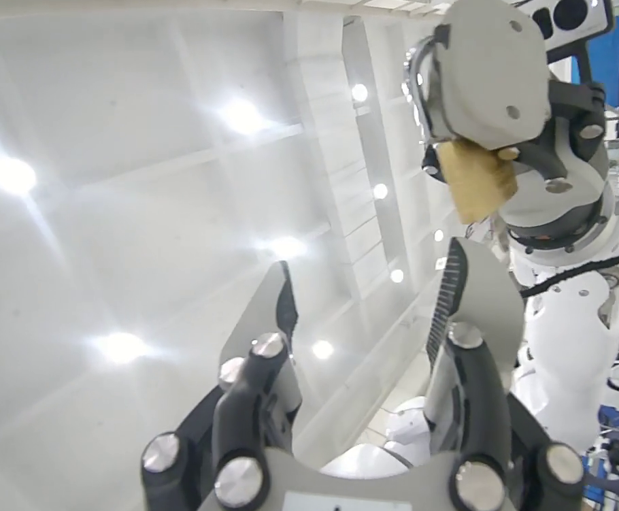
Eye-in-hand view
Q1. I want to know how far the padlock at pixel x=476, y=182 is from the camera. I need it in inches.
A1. Estimated at 4.6 in.

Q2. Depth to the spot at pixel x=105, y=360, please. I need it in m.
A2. About 3.262 m from the camera.

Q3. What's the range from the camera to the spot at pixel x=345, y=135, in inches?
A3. It's roughly 181.2 in from the lens.

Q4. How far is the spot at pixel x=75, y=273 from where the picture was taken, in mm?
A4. Roughly 3034 mm from the viewpoint.

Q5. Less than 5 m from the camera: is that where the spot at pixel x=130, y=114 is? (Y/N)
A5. Y

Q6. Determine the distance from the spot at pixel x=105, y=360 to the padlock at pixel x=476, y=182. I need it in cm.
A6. Roughly 387.2 cm.

